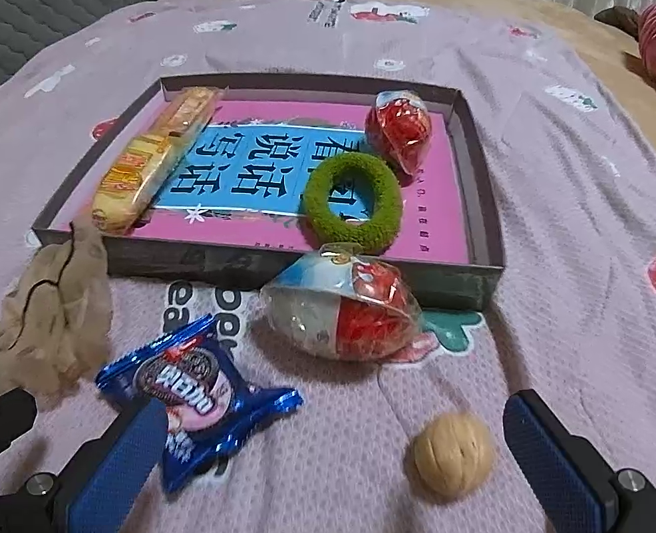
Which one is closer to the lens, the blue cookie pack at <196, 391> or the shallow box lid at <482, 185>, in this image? I'd say the blue cookie pack.
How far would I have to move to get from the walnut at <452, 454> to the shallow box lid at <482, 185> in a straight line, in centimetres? 19 cm
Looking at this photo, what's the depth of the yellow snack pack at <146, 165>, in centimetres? It's about 26 cm away.
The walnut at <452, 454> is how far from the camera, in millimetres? I'd estimate 138 mm.
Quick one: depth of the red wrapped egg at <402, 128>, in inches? Estimated at 11 in.
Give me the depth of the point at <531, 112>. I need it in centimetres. It's roughly 38 cm from the lens.
